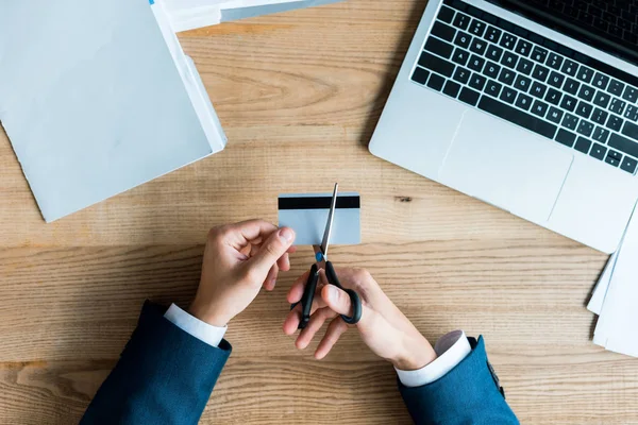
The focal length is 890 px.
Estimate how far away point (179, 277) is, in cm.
100.8
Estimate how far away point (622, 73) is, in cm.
98.6
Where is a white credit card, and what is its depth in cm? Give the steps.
Position in the image: (317, 217)
Opposite edges: (279, 211), (361, 223)
Size in pixels = sqrt((361 - 279)^2 + (223 - 211)^2) = 83 px
Physical size ≈ 8.7 cm
Depth = focal length * physical size / size in pixels = 890 * 8.7 / 83 = 93.3 cm
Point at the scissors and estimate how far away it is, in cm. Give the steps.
Position in the image: (329, 275)
Opposite edges: (305, 326), (335, 183)
Size in pixels = sqrt((335 - 305)^2 + (326 - 183)^2) = 146 px
Physical size ≈ 15.2 cm
Depth = focal length * physical size / size in pixels = 890 * 15.2 / 146 = 92.7 cm
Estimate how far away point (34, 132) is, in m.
0.987
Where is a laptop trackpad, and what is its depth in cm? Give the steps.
Position in the image: (506, 166)
Opposite edges: (452, 143), (559, 189)
Size in pixels = sqrt((559 - 452)^2 + (189 - 143)^2) = 116 px
Physical size ≈ 13.0 cm
Depth = focal length * physical size / size in pixels = 890 * 13.0 / 116 = 99.7 cm
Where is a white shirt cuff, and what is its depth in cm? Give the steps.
Position in the image: (441, 363)
Opposite edges: (406, 386), (467, 339)
Size in pixels = sqrt((467 - 406)^2 + (386 - 339)^2) = 77 px
Physical size ≈ 8.4 cm
Depth = focal length * physical size / size in pixels = 890 * 8.4 / 77 = 97.1 cm
